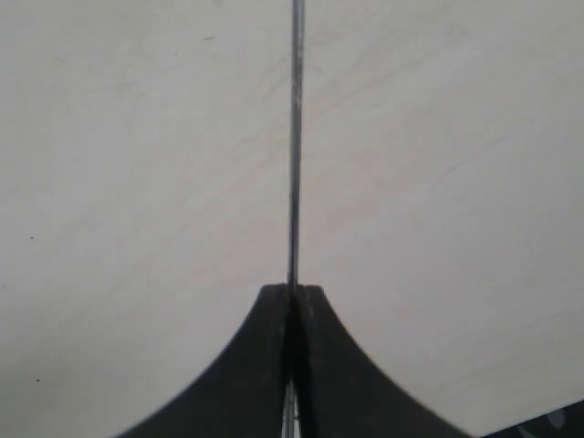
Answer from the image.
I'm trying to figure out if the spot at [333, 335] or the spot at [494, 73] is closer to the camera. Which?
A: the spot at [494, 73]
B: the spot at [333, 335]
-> B: the spot at [333, 335]
